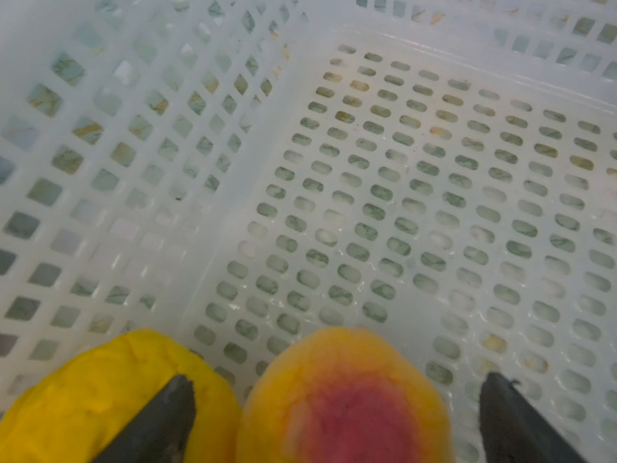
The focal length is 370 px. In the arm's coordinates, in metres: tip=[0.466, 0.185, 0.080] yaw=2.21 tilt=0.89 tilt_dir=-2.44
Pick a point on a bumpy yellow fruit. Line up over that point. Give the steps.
Bumpy yellow fruit: pixel (86, 411)
Where the gripper would land: (330, 391)
Offset right in the picture ≈ -0.062 m
Offset up in the picture ≈ -0.004 m
Picture right, in the arm's axes = (cos(yaw), sin(yaw)) = (cos(2.21), sin(2.21)) = (-0.597, 0.803)
Picture up, in the arm's axes = (-sin(yaw), cos(yaw)) = (-0.803, -0.597)
Move = offset right × picture right + offset up × picture up = -0.062 × (-0.597, 0.803) + (-0.004) × (-0.803, -0.597) = (0.040, -0.047) m
New position = tip + move = (0.466, 0.185) + (0.040, -0.047) = (0.506, 0.138) m
Distance to move = √(0.040² + (-0.047)²) = 0.062 m
Lined up before the move (within 0.02 m)? 0.062 ≥ 0.02, so no
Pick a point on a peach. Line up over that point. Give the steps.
Peach: pixel (348, 428)
Where the gripper would land: (330, 391)
Offset right in the picture ≈ 0.004 m
Offset up in the picture ≈ -0.008 m
Picture right, in the arm's axes = (cos(yaw), sin(yaw)) = (cos(2.21), sin(2.21)) = (-0.597, 0.803)
Picture up, in the arm's axes = (-sin(yaw), cos(yaw)) = (-0.803, -0.597)
Move = offset right × picture right + offset up × picture up = 0.004 × (-0.597, 0.803) + (-0.008) × (-0.803, -0.597) = (0.004, 0.008) m
New position = tip + move = (0.466, 0.185) + (0.004, 0.008) = (0.470, 0.193) m
Distance to move = √(0.004² + 0.008²) = 0.009 m
Lined up before the move (within 0.02 m)? 0.009 < 0.02, so yes
